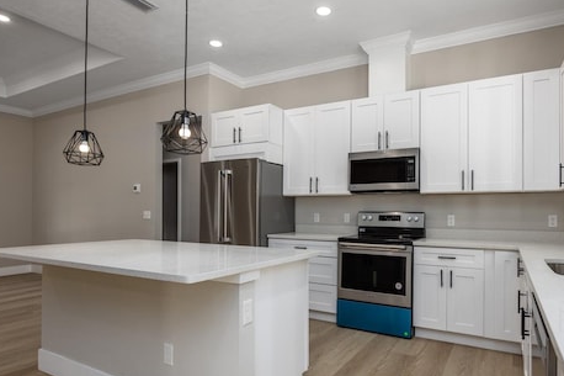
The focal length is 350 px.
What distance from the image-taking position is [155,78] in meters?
5.15

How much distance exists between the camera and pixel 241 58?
441 cm

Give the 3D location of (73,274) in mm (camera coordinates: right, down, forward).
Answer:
(-1433, 609, 2562)

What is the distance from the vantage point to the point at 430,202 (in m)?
3.56

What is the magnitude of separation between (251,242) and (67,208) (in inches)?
163

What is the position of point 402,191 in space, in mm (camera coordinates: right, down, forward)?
(1212, 42, 3394)

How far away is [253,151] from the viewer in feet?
13.7

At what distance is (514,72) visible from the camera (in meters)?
3.23

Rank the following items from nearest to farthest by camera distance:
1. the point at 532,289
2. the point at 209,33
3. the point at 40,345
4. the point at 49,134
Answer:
the point at 532,289 → the point at 40,345 → the point at 209,33 → the point at 49,134

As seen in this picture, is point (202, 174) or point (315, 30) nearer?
point (315, 30)

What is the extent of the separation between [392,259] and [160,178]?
3.40 meters

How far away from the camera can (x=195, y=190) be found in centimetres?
475

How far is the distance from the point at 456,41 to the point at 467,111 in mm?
894

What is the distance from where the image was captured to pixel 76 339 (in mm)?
2518

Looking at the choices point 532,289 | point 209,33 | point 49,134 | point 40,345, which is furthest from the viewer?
point 49,134

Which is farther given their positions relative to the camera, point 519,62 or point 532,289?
point 519,62

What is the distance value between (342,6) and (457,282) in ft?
8.73

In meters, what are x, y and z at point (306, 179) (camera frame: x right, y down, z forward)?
(0.30, -0.09, 4.11)

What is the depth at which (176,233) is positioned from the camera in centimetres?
505

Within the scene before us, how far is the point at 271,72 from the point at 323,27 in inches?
51.3

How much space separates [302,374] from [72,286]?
1704mm

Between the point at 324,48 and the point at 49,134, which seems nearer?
the point at 324,48

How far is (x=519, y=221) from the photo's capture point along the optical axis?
3103mm
